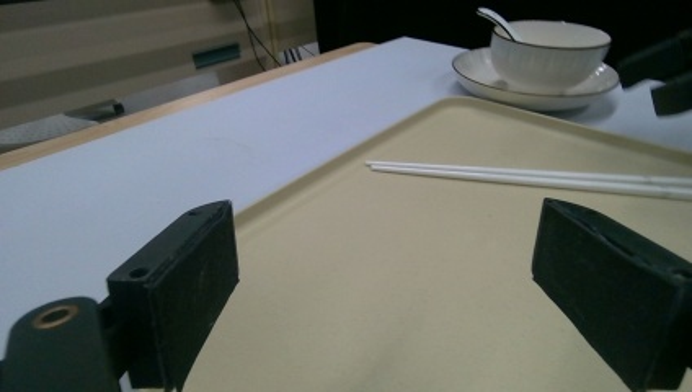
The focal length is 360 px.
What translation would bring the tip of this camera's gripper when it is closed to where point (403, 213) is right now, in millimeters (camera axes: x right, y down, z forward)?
(32, 5, 141)

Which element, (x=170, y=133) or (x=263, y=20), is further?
(x=263, y=20)

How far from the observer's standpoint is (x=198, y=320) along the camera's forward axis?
0.250 ft

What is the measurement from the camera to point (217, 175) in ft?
0.999

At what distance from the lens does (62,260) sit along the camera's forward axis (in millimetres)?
230

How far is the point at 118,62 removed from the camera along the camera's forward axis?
1190 mm

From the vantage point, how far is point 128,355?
61 mm

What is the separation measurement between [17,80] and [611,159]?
4.731ft

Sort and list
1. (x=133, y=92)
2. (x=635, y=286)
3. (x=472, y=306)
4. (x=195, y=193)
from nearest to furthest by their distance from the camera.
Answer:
1. (x=635, y=286)
2. (x=472, y=306)
3. (x=195, y=193)
4. (x=133, y=92)

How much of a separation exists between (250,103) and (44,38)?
41.18 inches

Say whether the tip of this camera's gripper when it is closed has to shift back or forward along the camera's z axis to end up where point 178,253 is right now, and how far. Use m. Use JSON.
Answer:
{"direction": "back", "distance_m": 0.044}

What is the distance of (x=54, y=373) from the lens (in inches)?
1.84

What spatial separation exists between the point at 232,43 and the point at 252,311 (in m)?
1.468

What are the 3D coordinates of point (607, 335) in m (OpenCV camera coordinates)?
(0.055, 0.029, 0.073)

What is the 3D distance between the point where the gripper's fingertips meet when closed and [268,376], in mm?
103

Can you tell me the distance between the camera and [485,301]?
0.633 feet

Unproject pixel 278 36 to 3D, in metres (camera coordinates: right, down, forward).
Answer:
(-0.296, -0.693, 1.534)

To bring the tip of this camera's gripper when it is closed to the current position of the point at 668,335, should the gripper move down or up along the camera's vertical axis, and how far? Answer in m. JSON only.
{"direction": "down", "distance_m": 0.016}

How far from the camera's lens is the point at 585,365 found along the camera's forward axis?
0.163 meters

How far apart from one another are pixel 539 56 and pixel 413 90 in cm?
14.7

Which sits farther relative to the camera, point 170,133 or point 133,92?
point 133,92

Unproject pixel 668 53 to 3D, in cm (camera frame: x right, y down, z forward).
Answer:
(24.5, -10.9, 26.9)

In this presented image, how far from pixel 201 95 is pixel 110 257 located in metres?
0.335

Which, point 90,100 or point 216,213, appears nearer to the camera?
point 216,213

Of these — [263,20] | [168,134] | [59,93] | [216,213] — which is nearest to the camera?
[216,213]

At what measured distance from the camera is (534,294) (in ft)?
0.640

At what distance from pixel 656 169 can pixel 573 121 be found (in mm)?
94
